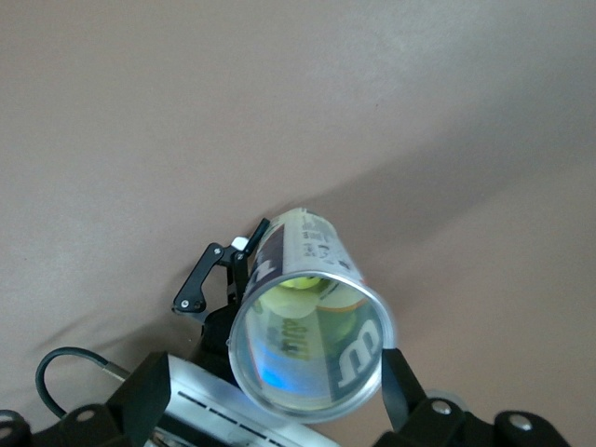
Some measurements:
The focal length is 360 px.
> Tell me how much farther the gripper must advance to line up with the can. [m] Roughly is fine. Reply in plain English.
Along the gripper's pointing direction, the can lies ahead of the fingertips by 0.05 m.
